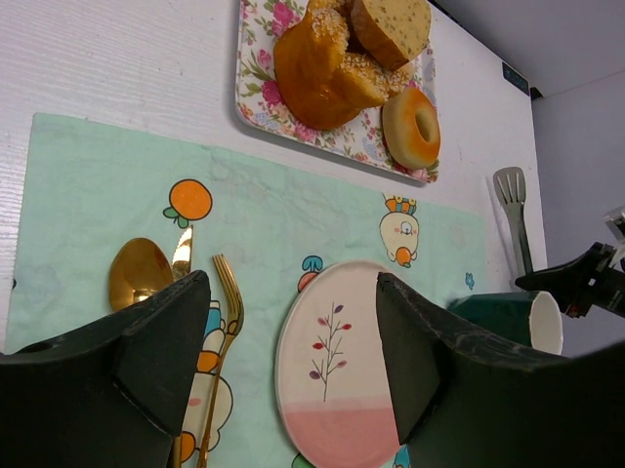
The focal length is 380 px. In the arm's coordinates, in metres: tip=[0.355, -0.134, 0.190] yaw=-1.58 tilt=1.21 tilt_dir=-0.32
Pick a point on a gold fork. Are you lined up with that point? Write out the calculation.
Gold fork: pixel (229, 283)
Where the gripper would land if lowered straight down: (153, 300)
Offset right in the image ≈ 0.055 m
Offset up in the image ≈ 0.016 m
Image right, in the arm's axes = (cos(yaw), sin(yaw)) = (cos(-1.58), sin(-1.58)) = (-0.009, -1.000)
Image up, in the arm's axes = (-sin(yaw), cos(yaw)) = (1.000, -0.009)
Move = offset right × image right + offset up × image up = 0.055 × (-0.009, -1.000) + 0.016 × (1.000, -0.009) = (0.016, -0.055) m
Goal = tip + move = (0.355, -0.134) + (0.016, -0.055) = (0.371, -0.189) m
Distance to move = √(0.016² + (-0.055)²) = 0.057 m
Lined up (within 0.02 m)? 0.057 ≥ 0.02, so no
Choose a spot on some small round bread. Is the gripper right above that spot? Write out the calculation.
Small round bread: pixel (411, 129)
Where the gripper would land if lowered straight down: (153, 300)
Offset right in the image ≈ 0.256 m
Offset up in the image ≈ 0.201 m
Image right, in the arm's axes = (cos(yaw), sin(yaw)) = (cos(-1.58), sin(-1.58)) = (-0.009, -1.000)
Image up, in the arm's axes = (-sin(yaw), cos(yaw)) = (1.000, -0.009)
Move = offset right × image right + offset up × image up = 0.256 × (-0.009, -1.000) + 0.201 × (1.000, -0.009) = (0.199, -0.258) m
Goal = tip + move = (0.355, -0.134) + (0.199, -0.258) = (0.554, -0.392) m
Distance to move = √(0.199² + (-0.258)²) = 0.326 m
Lined up (within 0.02 m)? 0.326 ≥ 0.02, so no
